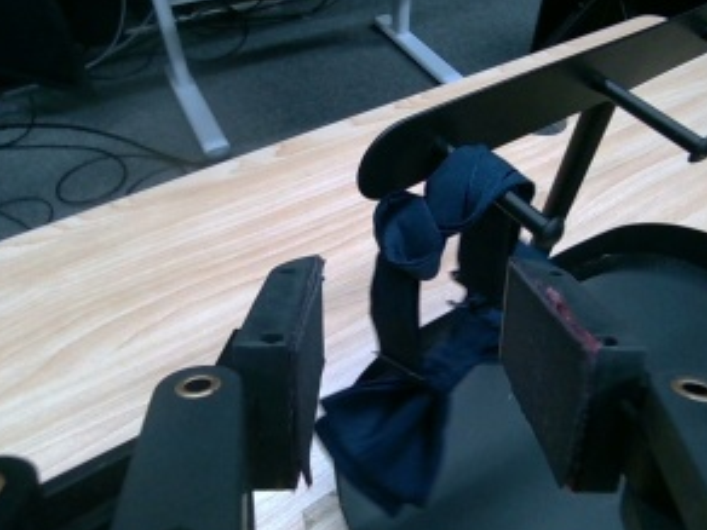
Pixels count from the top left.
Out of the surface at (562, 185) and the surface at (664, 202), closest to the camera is the surface at (562, 185).
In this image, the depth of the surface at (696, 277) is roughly 13.5 in.
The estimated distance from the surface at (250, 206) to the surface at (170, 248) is 2.6 in.
